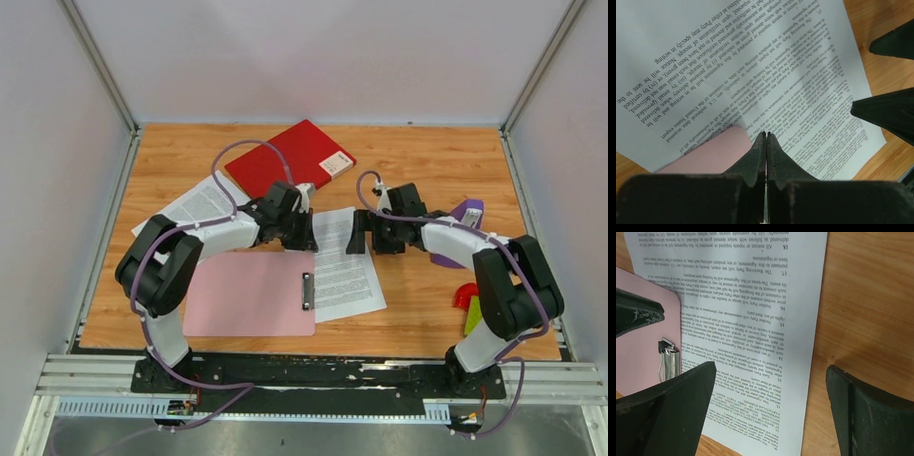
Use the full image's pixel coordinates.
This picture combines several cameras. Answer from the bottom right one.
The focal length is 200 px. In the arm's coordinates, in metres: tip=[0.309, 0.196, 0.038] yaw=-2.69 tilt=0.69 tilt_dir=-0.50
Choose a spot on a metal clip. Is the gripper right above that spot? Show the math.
Metal clip: pixel (669, 358)
Going straight down, the gripper lands at: (782, 356)
Offset right in the picture ≈ -0.140 m
Offset up in the picture ≈ -0.024 m
Picture right, in the arm's axes = (cos(yaw), sin(yaw)) = (cos(-2.69), sin(-2.69)) = (-0.900, -0.436)
Picture up, in the arm's axes = (-sin(yaw), cos(yaw)) = (0.436, -0.900)
Move = offset right · picture right + offset up · picture up = -0.140 · (-0.900, -0.436) + (-0.024) · (0.436, -0.900) = (0.116, 0.083) m
Goal = tip + move = (0.309, 0.196) + (0.116, 0.083) = (0.425, 0.279) m
Length of the move = √(0.116² + 0.083²) = 0.143 m
Lined up (within 0.02 m)? 0.143 ≥ 0.02, so no
